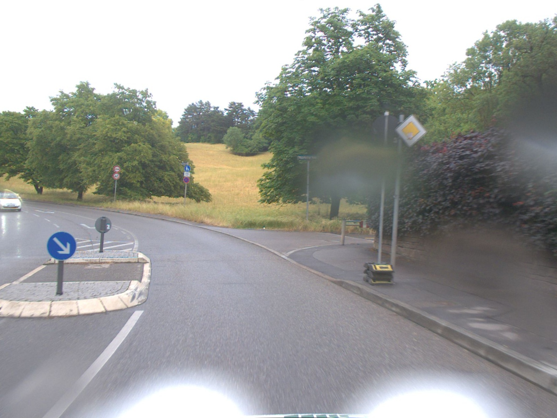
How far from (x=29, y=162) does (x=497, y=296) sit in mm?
73984

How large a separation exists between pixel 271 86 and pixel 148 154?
21.4m

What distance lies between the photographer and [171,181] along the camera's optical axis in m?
57.4

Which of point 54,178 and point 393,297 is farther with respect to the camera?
point 54,178

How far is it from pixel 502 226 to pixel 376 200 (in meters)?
6.00

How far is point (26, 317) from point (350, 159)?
25.7 meters

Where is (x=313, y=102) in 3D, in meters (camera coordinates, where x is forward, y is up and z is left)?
(32.54, 5.86, -2.01)

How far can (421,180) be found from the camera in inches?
527

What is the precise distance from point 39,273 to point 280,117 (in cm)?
2296

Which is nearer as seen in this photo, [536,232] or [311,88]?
[536,232]

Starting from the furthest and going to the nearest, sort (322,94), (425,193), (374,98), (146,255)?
(322,94), (374,98), (146,255), (425,193)

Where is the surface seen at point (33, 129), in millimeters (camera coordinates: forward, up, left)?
(65173, 8662, 27928)

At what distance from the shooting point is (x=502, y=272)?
1036 centimetres

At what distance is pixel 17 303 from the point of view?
7.90m

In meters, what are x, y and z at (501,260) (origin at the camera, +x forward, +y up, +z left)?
(10.59, -0.94, -4.26)

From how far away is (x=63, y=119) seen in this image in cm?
6643

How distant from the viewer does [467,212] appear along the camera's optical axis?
11.5 m

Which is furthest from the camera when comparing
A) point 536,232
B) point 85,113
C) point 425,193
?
point 85,113

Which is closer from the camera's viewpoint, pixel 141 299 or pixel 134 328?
pixel 134 328

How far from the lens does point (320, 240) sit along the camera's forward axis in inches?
864

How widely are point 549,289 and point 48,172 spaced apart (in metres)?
63.1

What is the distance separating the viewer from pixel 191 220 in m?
35.8

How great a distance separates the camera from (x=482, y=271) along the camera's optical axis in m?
11.1
